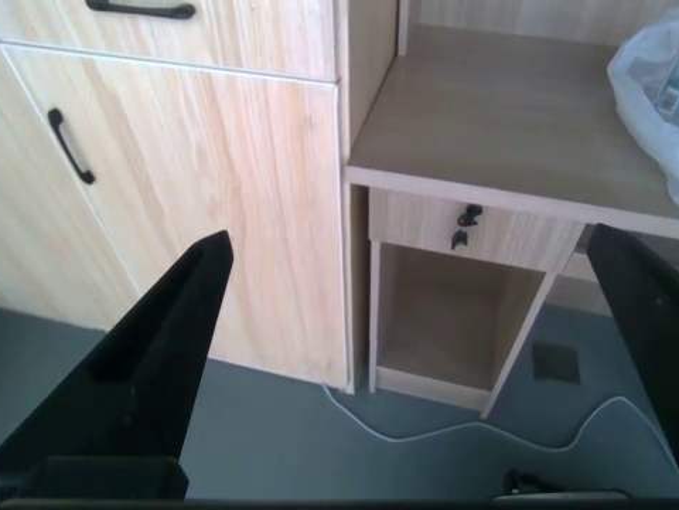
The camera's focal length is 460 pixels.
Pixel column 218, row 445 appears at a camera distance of 1028 millimeters.
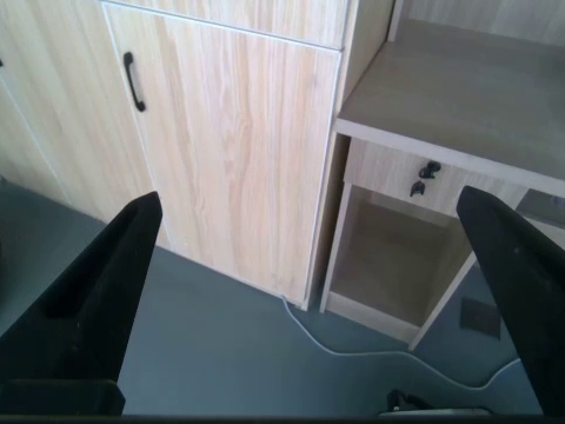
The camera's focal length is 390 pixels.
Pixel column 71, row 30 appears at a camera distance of 735 millimeters.
